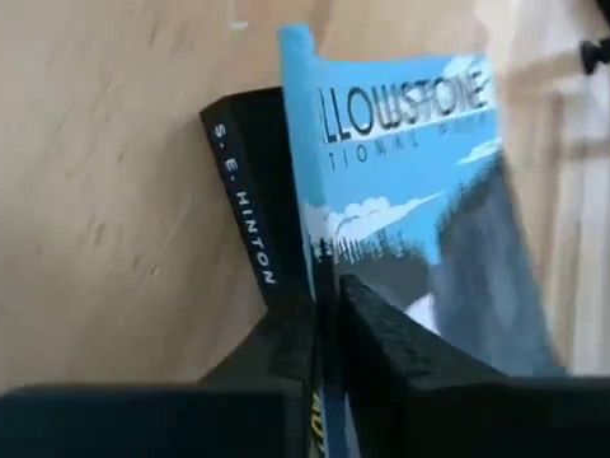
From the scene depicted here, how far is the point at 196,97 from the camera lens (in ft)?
0.40

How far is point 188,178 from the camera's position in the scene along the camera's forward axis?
118 mm

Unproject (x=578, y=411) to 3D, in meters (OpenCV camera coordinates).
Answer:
(0.023, 0.015, 0.035)

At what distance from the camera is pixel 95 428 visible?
0.03 m

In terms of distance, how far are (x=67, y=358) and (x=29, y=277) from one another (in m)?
0.02

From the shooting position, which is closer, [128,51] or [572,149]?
[128,51]

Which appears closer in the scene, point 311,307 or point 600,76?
point 311,307

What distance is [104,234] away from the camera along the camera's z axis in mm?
103

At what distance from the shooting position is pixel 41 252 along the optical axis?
3.70 inches

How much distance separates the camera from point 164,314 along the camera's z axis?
0.366 ft

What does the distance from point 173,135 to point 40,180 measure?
0.04 meters

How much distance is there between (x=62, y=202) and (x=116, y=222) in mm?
13

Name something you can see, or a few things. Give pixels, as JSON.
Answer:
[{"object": "blue Yellowstone booklet", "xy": [416, 191]}]

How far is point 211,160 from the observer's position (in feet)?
0.40

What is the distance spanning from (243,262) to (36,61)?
76 mm

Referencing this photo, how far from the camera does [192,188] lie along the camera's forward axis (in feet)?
0.39

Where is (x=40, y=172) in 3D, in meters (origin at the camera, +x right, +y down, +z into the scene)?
(-0.063, -0.013, 0.095)

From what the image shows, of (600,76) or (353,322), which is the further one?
(600,76)
